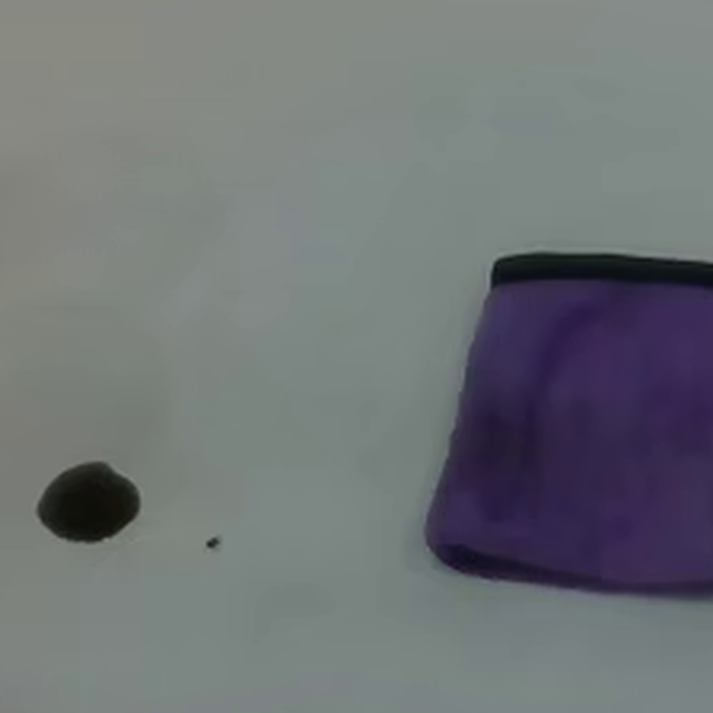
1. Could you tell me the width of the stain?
roughly 1.1 inches
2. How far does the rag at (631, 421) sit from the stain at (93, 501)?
roughly 6.7 inches
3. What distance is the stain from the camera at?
roughly 23.8 inches
